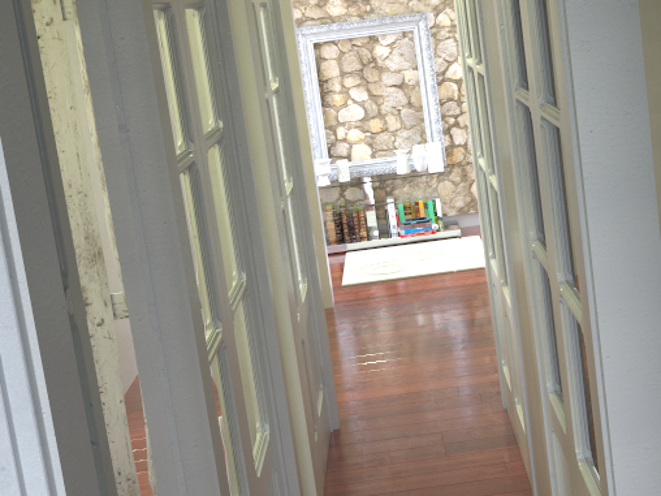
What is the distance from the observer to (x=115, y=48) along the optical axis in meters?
2.15

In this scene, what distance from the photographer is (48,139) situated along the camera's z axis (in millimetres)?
1472

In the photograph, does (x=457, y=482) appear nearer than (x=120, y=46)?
No

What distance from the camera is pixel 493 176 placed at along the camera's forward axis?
448 cm

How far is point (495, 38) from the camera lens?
352 cm

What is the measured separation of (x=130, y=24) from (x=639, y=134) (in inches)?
38.3

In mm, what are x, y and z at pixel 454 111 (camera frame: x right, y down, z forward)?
(1015, -1117, 9332)

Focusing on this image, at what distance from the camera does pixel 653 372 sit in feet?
7.33

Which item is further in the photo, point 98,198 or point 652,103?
point 652,103

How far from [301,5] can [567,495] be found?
6.53 meters

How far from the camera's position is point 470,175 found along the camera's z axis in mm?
9427

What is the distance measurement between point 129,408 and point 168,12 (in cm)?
384

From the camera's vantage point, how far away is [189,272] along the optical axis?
89.5 inches

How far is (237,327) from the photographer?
3.50 metres

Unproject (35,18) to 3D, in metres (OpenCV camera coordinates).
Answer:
(-0.95, -0.75, 3.80)

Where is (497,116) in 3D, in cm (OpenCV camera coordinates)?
(56, -44, 378)

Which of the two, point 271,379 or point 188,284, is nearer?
point 188,284

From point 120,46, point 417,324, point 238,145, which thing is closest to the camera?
point 120,46

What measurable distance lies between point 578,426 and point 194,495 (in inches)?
40.6

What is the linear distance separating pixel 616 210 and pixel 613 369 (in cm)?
32

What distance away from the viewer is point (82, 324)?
5.00ft

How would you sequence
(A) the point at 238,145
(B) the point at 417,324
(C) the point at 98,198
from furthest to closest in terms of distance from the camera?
1. (B) the point at 417,324
2. (C) the point at 98,198
3. (A) the point at 238,145

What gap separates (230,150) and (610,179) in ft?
4.68
